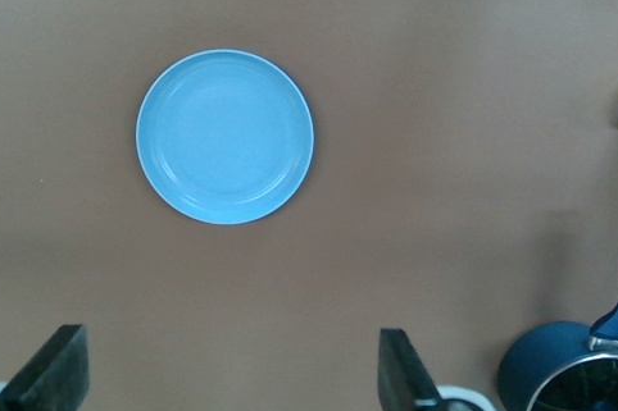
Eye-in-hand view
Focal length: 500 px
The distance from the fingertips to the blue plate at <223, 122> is 42 cm.
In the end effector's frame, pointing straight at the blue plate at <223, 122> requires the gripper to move up.
